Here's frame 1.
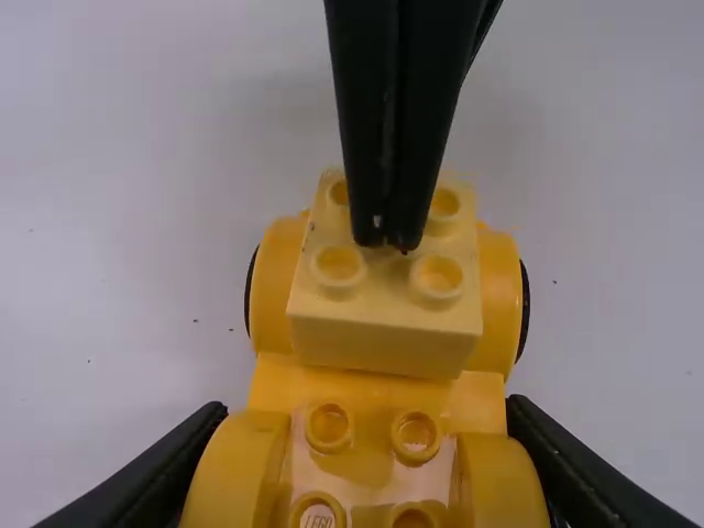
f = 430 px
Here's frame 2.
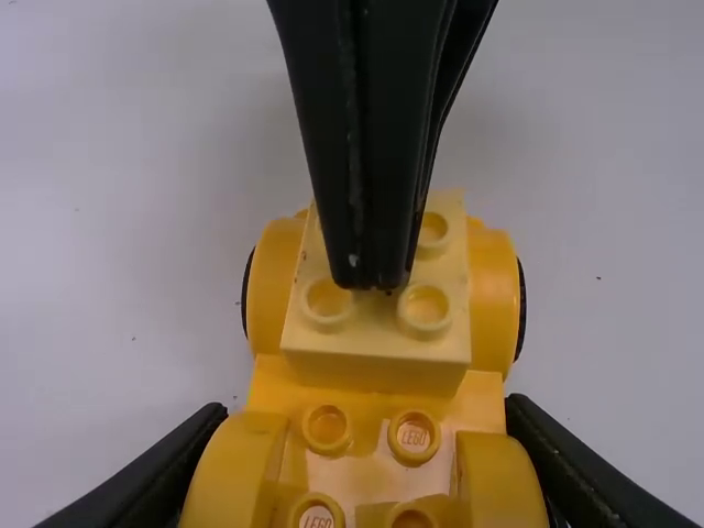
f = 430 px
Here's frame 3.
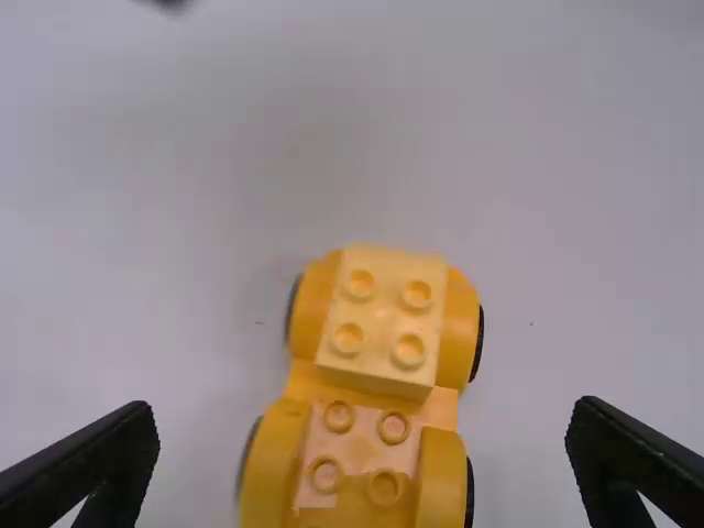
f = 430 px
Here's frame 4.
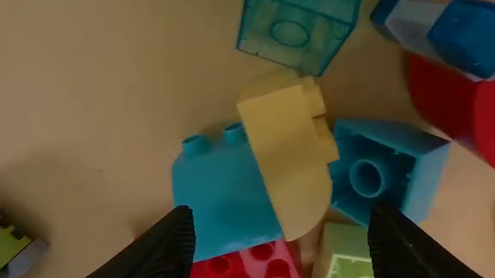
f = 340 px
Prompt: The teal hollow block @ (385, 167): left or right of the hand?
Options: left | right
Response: right

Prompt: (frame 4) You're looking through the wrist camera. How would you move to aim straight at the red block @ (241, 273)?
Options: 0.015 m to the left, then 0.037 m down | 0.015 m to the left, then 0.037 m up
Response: 0.015 m to the left, then 0.037 m down

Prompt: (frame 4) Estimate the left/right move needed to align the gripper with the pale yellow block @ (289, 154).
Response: 0.002 m to the right.

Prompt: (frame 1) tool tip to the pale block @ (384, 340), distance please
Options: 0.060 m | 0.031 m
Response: 0.031 m

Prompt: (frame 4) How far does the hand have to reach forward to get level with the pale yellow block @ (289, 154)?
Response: 0.014 m.

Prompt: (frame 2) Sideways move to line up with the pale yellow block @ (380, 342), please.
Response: 0.003 m to the right.

